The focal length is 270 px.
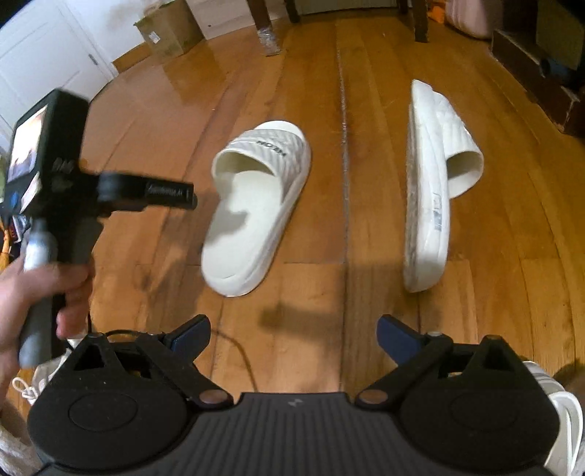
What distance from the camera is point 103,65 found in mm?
1076

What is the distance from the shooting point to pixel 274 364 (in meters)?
0.25

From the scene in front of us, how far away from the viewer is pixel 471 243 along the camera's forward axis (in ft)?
0.83

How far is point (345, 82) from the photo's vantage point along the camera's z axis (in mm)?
441

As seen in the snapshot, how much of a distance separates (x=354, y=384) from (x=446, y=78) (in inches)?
21.52

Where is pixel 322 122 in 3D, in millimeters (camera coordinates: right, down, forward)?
(44, -205, 396)

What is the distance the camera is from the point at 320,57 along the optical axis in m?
0.52

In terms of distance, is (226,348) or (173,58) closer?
(226,348)

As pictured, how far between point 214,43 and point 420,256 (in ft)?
3.71

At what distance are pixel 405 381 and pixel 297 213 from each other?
27.9 cm

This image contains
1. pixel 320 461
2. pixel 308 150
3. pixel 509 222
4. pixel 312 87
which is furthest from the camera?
pixel 312 87

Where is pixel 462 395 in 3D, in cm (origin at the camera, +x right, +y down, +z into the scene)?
(3.9, 3.3, 4.9)

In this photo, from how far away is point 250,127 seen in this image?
0.44 m

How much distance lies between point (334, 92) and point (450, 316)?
413 mm

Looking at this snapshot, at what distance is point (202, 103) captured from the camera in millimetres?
546

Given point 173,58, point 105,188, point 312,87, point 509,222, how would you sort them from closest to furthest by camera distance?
point 105,188
point 509,222
point 312,87
point 173,58

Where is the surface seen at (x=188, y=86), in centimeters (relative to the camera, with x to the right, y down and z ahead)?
(-29.9, -47.4, 63.5)

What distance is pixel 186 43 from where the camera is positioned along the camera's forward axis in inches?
33.93

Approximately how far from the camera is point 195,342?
0.11 metres

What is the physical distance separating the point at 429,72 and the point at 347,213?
1.287 ft

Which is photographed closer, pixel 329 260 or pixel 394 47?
pixel 329 260

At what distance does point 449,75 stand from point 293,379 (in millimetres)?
584

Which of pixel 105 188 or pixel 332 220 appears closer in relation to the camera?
pixel 105 188
